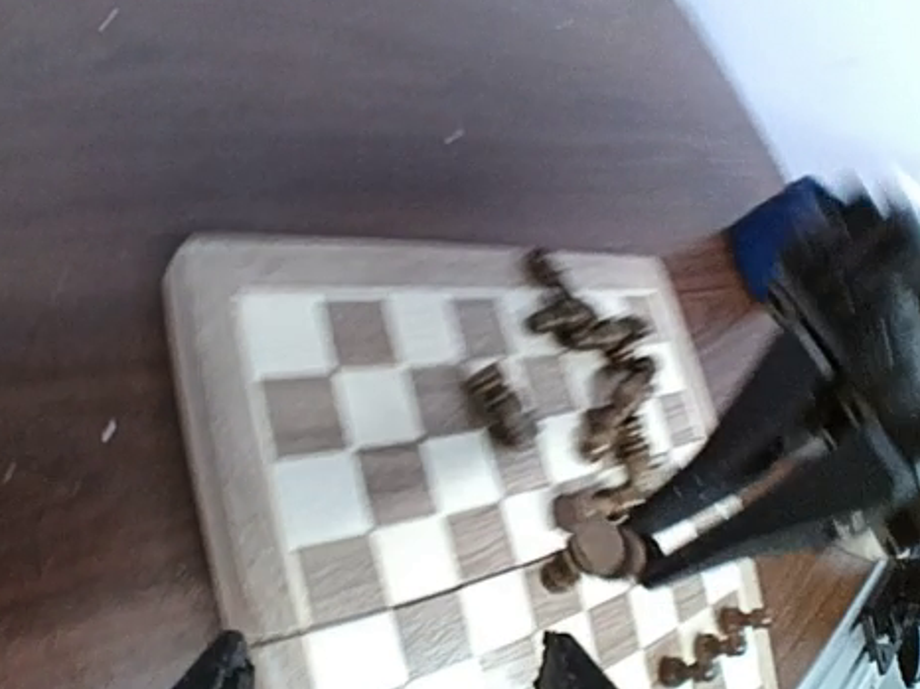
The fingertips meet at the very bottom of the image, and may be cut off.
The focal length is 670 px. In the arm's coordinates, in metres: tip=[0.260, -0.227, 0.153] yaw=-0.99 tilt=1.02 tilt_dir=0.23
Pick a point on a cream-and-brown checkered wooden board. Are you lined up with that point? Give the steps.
Cream-and-brown checkered wooden board: pixel (380, 537)
Spot straight below the gripper: (193, 649)
Error right in the picture ≈ 0.057 m
Error up in the picture ≈ 0.044 m
Picture right, in the arm's axes = (cos(yaw), sin(yaw)) = (cos(-0.99), sin(-0.99)) = (0.549, -0.836)
Picture up, in the arm's axes = (-sin(yaw), cos(yaw)) = (0.836, 0.549)
Move = error right × picture right + error up × picture up = 0.057 × (0.549, -0.836) + 0.044 × (0.836, 0.549) = (0.068, -0.023) m
New position = tip + move = (0.260, -0.227) + (0.068, -0.023) = (0.328, -0.250) m
Distance to move = √(0.068² + (-0.023)²) = 0.072 m
Lined up (within 0.02 m)? 0.072 ≥ 0.02, so no
